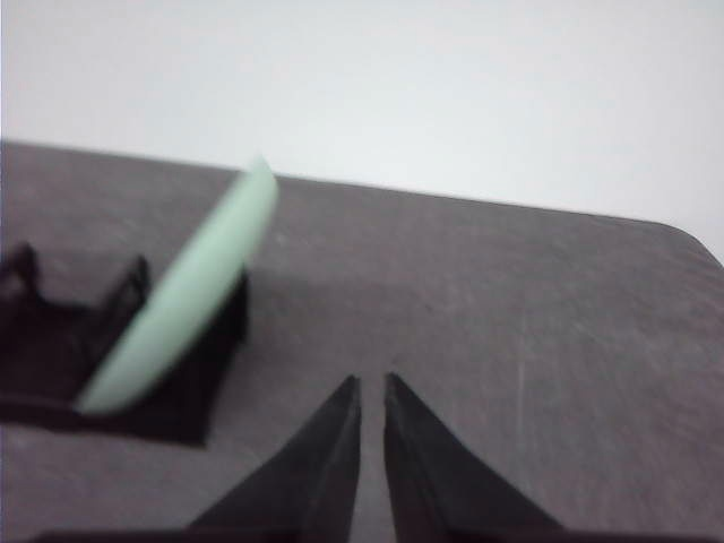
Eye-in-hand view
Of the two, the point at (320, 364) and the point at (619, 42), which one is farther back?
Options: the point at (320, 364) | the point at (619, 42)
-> the point at (619, 42)
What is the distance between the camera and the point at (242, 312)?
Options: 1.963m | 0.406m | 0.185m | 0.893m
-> 0.406m
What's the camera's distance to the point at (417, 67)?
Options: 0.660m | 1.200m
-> 0.660m
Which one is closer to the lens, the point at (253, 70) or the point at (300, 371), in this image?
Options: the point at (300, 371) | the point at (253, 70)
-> the point at (300, 371)
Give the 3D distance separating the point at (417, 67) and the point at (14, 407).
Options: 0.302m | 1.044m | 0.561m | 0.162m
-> 0.561m
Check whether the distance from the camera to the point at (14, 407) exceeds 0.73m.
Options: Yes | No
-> No
